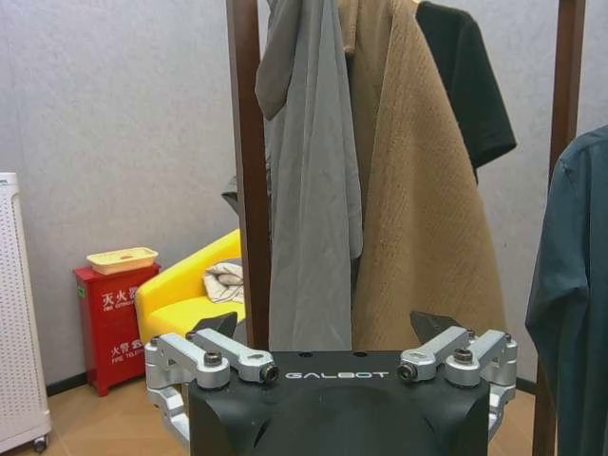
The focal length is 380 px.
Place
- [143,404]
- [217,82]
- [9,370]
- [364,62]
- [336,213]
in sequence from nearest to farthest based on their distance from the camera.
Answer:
[336,213]
[364,62]
[9,370]
[143,404]
[217,82]

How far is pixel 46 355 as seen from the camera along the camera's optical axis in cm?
173.2

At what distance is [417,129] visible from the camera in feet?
1.297

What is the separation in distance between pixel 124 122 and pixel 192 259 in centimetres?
77.6

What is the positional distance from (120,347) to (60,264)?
1.581 feet

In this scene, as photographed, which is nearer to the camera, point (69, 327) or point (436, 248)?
point (436, 248)

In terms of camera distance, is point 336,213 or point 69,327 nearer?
point 336,213

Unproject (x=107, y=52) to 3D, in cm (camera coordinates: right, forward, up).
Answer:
(-95.6, 179.1, 87.2)

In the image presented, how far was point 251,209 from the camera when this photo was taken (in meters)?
0.543

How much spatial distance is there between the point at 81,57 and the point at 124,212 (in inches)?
29.29

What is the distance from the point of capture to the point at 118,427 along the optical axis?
156.4cm

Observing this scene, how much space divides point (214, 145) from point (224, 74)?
431 mm

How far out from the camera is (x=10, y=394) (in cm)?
137.0

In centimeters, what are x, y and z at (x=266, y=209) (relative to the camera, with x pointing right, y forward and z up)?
(-5.6, 54.2, 3.4)

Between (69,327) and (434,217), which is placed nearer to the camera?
(434,217)

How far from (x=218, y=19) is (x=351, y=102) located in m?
2.094

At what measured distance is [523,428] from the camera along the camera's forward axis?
4.817ft

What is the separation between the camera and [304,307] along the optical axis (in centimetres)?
38.5

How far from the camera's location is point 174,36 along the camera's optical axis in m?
1.999

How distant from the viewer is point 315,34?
37.7 cm

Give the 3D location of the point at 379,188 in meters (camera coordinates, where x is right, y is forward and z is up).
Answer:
(0.081, 0.408, 0.048)

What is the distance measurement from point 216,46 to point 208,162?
68.0cm

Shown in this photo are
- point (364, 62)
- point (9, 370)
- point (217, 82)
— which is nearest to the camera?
point (364, 62)
